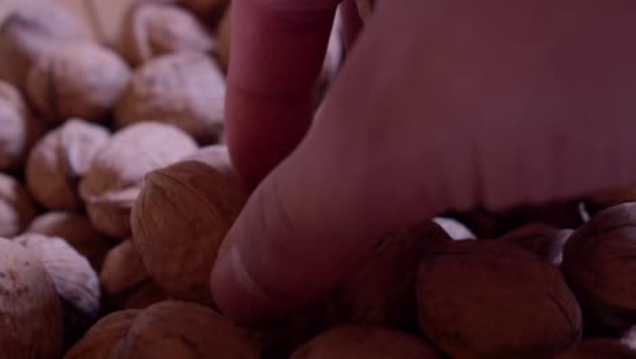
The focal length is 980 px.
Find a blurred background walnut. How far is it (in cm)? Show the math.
Position in the image: (177, 95)
Endpoints: (125, 91), (224, 98)
Size in the image = sqrt((224 - 125)^2 + (98 - 91)^2) = 99 px
Real size: about 3.5 cm
Depth = focal length * real size / size in the image = 980 * 3.5 / 99 = 34.6 cm
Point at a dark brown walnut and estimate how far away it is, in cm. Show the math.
Position in the image: (185, 225)
Endpoints: (173, 295), (196, 161)
Size in the image = sqrt((196 - 173)^2 + (295 - 161)^2) = 136 px
Real size: about 3.4 cm
Depth = focal length * real size / size in the image = 980 * 3.4 / 136 = 24.5 cm
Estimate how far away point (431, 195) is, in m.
0.188
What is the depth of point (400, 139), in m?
0.183
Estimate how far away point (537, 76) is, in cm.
17.6
